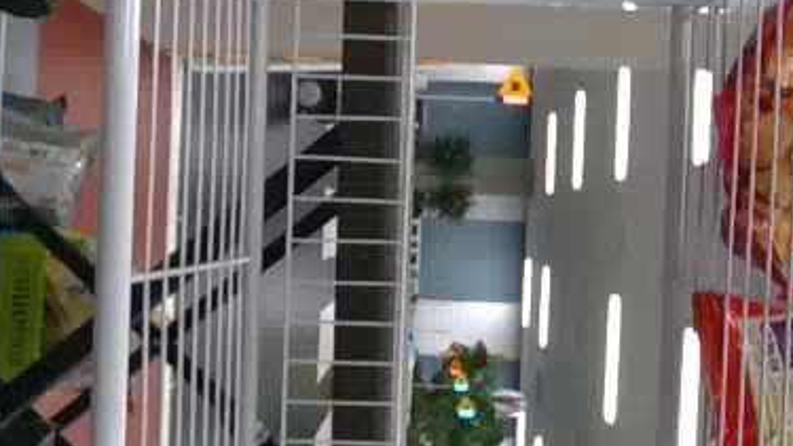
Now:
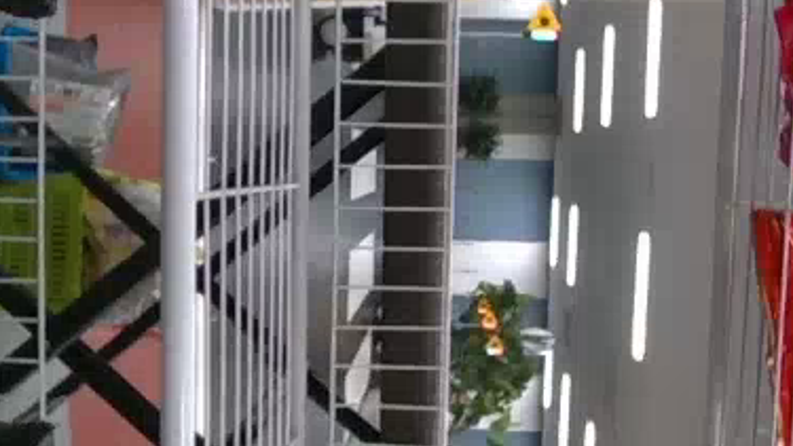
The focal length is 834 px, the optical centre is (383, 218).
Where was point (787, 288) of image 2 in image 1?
[728, 370]
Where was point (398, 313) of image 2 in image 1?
[349, 388]
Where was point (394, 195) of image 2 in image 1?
[346, 269]
